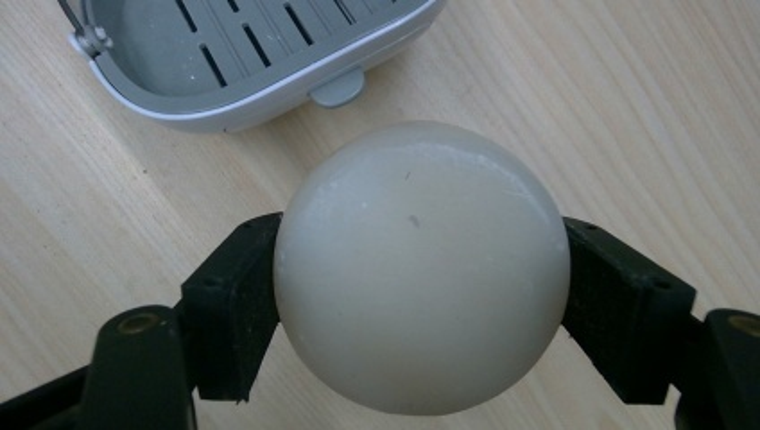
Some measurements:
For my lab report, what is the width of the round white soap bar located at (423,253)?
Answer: 61 mm.
